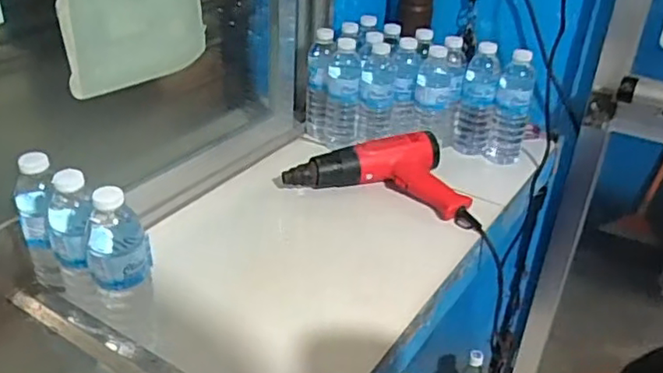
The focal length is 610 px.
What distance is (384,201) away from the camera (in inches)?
39.95

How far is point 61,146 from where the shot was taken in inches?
40.30

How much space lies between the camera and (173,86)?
3.918ft

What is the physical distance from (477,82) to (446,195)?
240 millimetres

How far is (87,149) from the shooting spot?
105.0 cm

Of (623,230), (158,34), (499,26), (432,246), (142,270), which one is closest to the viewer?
(142,270)

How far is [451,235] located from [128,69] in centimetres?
52.5

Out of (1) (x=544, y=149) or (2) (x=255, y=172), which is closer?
(2) (x=255, y=172)

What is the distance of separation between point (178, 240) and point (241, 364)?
253mm

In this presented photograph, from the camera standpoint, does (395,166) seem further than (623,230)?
No

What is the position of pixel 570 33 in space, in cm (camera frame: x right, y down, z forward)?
(42.3, -27.0, 110.6)

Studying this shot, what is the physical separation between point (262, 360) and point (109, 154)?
545 mm

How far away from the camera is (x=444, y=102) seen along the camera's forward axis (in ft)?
3.540

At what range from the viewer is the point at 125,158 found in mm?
1098

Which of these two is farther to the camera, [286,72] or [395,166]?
[286,72]

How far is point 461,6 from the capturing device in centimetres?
119.8

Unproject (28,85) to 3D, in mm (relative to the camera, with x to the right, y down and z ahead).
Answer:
(-480, -160, 966)

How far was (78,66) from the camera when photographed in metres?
0.758

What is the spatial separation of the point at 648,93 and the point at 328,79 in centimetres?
53.1

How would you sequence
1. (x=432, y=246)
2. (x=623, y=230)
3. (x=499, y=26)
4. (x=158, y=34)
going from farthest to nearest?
(x=623, y=230), (x=499, y=26), (x=432, y=246), (x=158, y=34)

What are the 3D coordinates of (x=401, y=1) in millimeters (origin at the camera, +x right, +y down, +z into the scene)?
(131, -347, 1165)

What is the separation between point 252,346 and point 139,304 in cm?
14.2

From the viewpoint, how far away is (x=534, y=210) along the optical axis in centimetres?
126.5
